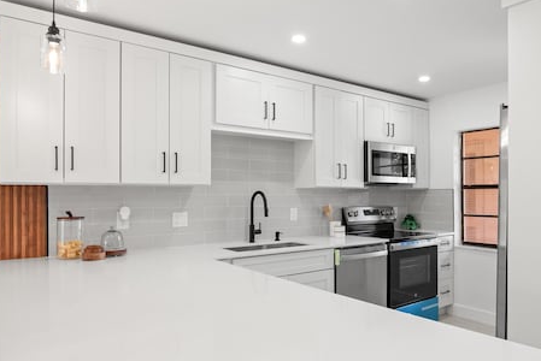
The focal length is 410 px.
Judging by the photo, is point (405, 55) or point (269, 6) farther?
point (405, 55)

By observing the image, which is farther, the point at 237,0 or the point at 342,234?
the point at 342,234

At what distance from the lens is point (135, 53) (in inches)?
115

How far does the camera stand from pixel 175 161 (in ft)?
10.0

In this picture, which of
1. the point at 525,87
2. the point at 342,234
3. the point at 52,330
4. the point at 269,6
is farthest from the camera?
the point at 342,234

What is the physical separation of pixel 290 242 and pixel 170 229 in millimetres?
1061

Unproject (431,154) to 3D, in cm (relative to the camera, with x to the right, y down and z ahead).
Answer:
(194, -31, 486)

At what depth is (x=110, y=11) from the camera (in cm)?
270

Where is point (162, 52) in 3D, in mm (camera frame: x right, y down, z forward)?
(-755, -898, 3036)

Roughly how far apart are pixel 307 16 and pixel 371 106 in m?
1.82

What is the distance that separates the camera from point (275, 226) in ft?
12.9

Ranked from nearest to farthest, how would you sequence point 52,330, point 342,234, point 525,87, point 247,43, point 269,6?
point 52,330
point 525,87
point 269,6
point 247,43
point 342,234

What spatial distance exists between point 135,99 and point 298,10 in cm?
123

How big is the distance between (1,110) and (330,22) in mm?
2060

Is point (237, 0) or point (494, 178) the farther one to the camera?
point (494, 178)

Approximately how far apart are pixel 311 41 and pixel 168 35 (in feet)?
3.40

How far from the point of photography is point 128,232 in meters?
3.16

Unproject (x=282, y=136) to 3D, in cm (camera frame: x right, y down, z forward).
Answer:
(11, -38, 366)

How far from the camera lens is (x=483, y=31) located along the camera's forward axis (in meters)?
2.89

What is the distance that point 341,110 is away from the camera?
404cm

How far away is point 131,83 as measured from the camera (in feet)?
9.51

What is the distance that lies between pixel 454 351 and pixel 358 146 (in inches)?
133

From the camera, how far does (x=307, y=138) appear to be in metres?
3.79
